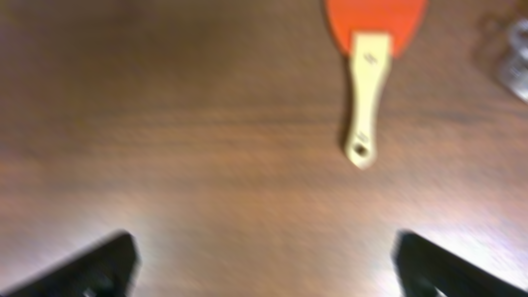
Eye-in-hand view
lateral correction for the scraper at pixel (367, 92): right
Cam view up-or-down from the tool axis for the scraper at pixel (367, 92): up
